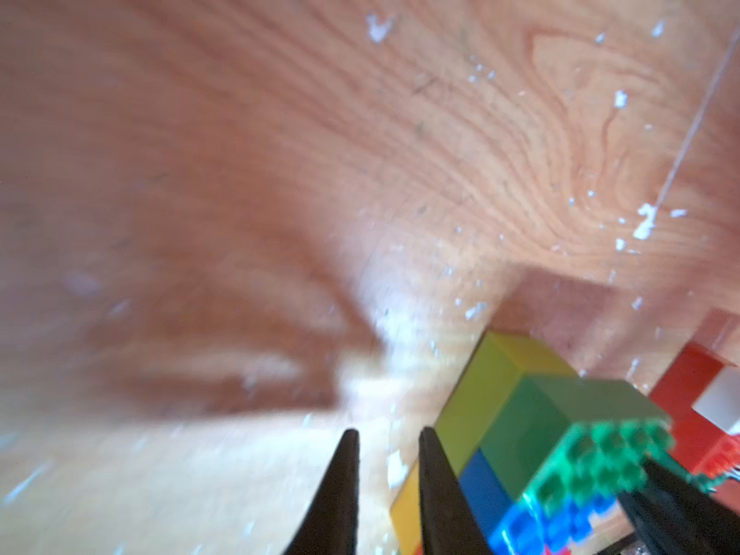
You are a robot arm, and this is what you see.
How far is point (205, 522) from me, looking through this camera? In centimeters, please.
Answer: 10.6
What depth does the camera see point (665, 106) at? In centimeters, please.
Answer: 9.6
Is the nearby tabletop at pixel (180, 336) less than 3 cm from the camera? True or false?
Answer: false
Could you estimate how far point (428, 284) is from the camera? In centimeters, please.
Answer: 9.5
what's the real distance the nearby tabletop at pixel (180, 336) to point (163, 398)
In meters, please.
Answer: 0.018
